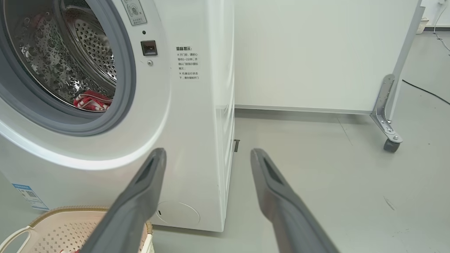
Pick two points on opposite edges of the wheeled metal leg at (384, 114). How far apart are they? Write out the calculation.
True size ≈ 23.9 cm
Endpoints: (381, 85), (389, 151)
Size in pixels = √((389 - 381)² + (151 - 85)²) = 66 px
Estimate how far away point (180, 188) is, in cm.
44.1
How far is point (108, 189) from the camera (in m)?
0.485
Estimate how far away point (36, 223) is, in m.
0.447
